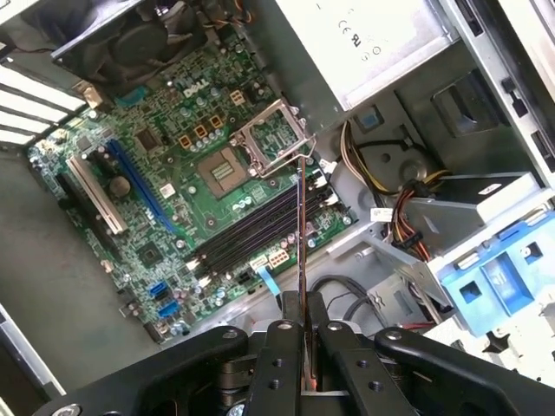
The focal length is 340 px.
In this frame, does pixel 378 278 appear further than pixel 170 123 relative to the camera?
Yes

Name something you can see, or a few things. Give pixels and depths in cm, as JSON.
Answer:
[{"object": "green motherboard", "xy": [164, 198], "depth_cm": 34.8}, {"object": "square processor socket", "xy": [228, 169], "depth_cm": 34.6}]

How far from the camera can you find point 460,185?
0.880 ft

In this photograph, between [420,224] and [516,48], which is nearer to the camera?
[516,48]

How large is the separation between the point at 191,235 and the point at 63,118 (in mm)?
170

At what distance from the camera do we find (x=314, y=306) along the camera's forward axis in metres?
0.15

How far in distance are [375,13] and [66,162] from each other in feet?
1.03

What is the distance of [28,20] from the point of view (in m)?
0.19

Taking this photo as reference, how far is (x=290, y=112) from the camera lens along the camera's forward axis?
319mm

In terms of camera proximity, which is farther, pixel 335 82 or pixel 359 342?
pixel 335 82

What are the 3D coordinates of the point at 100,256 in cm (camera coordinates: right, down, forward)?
(-18.4, 4.6, 35.1)

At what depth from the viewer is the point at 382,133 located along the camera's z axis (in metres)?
0.36

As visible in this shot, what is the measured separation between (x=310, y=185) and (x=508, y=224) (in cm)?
17.6

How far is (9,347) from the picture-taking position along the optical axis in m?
0.20

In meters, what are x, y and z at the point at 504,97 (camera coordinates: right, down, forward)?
(0.131, -0.067, 0.197)

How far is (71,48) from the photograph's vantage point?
0.20 metres

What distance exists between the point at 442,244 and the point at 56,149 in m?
0.38

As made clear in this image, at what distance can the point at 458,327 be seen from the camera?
0.21 metres
